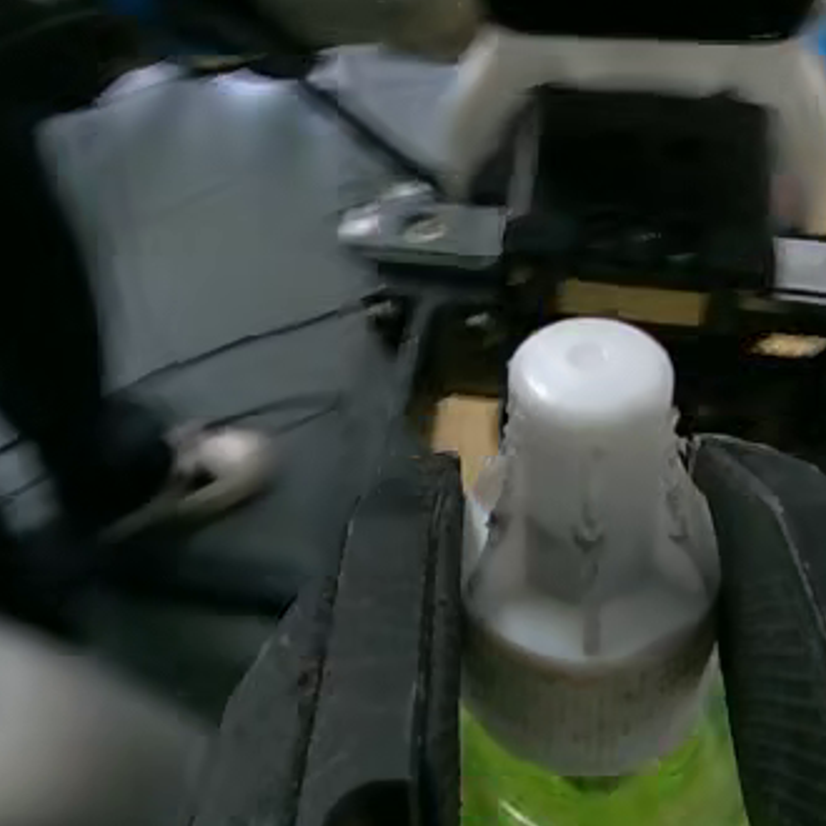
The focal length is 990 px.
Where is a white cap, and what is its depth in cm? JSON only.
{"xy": [594, 576], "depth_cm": 8.3}
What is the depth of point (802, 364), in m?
0.148
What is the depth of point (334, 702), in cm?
6.3
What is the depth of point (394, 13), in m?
0.242
